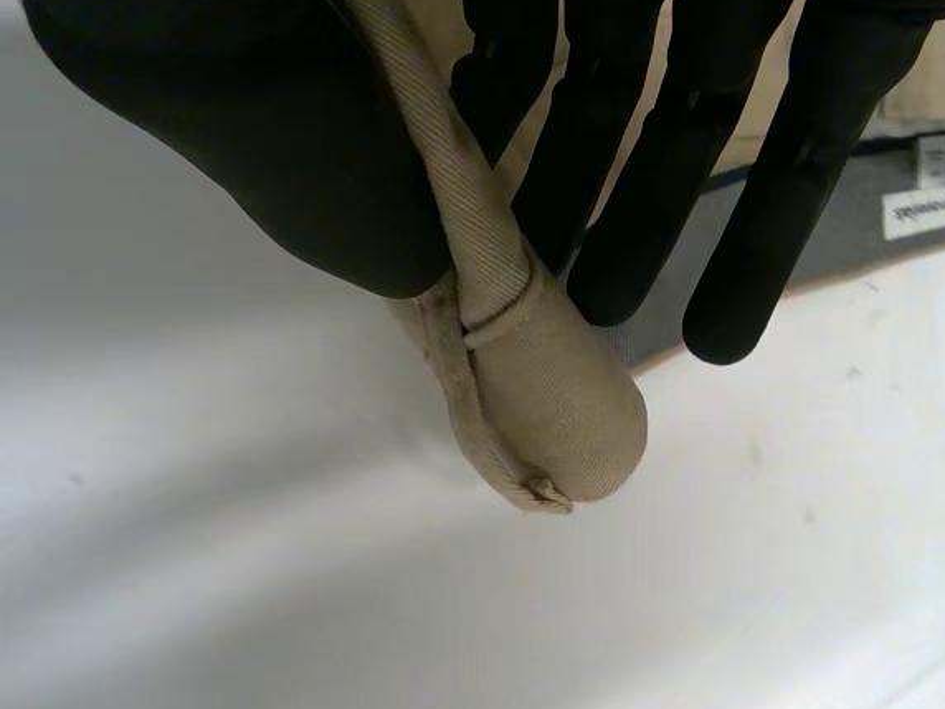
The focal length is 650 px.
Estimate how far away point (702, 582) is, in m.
0.215
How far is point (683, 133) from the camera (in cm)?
12.5
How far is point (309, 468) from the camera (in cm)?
16.3
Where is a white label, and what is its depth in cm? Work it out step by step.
Location: (937, 207)
Endpoints: (935, 187), (942, 228)
Apparent size = √((942 − 935)² + (228 − 187)²) = 42 px
Physical size ≈ 1.7 cm
Depth = focal length × physical size / apparent size = 650 × 1.7 / 42 = 26.3 cm
